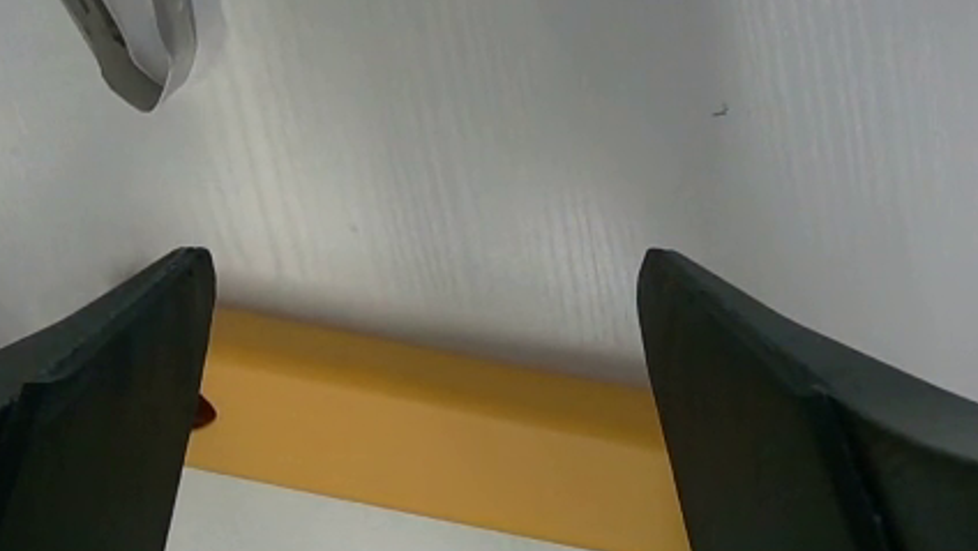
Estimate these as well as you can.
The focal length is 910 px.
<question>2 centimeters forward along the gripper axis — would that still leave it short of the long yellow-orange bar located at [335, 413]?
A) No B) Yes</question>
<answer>B</answer>
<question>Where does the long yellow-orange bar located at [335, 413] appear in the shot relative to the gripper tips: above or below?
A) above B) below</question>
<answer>B</answer>
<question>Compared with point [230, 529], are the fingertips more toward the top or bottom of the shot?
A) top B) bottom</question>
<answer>A</answer>
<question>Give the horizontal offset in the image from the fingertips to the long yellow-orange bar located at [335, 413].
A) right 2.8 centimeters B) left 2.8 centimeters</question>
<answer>B</answer>
